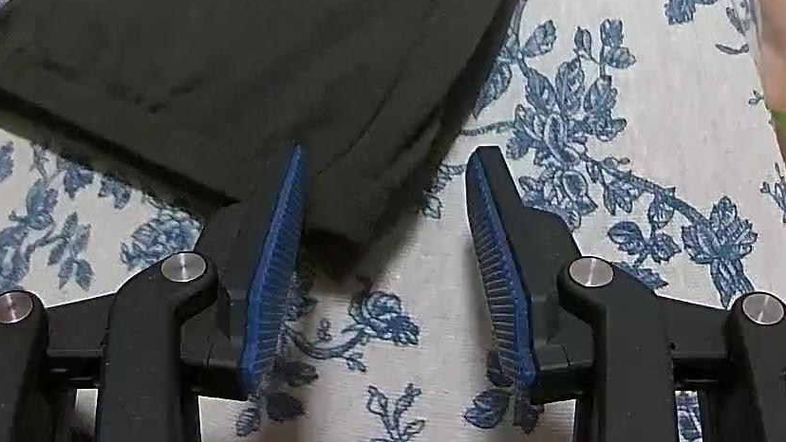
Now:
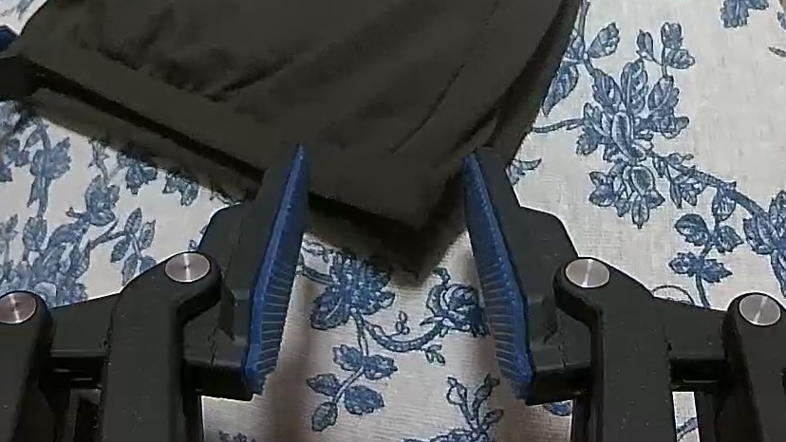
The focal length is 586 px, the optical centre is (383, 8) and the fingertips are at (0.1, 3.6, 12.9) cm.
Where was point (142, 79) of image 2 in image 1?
[81, 89]
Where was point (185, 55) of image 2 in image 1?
[125, 63]
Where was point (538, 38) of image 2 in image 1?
[478, 38]
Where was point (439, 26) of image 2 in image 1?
[377, 28]
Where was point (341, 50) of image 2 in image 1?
[277, 56]
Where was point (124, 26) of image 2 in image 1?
[67, 33]
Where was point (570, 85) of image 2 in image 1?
[501, 86]
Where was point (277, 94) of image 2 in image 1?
[214, 101]
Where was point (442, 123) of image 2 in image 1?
[385, 129]
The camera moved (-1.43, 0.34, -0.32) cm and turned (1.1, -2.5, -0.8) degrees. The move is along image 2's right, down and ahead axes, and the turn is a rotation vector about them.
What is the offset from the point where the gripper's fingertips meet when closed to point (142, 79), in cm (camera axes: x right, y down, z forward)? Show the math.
Match in image 1: (81, 89)
Lens distortion: too large to triangulate
Depth ≈ 17.9 cm
Right of the camera ≈ -7.9 cm
Down from the camera ≈ 2.3 cm
From the fingertips = (right, down, depth) - fingertips = (-7.9, 2.3, 17.9) - (0.1, 3.6, 12.9) = (-8.0, -1.3, 5.0) cm
Between the fingers? no
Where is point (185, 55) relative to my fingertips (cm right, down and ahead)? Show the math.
Match in image 1: (125, 63)
Lens distortion: too large to triangulate
Depth ≈ 18.4 cm
Right of the camera ≈ -6.5 cm
Down from the camera ≈ 1.5 cm
From the fingertips = (right, down, depth) - fingertips = (-6.5, 1.5, 18.4) - (0.1, 3.6, 12.9) = (-6.6, -2.1, 5.5) cm
Between the fingers? no
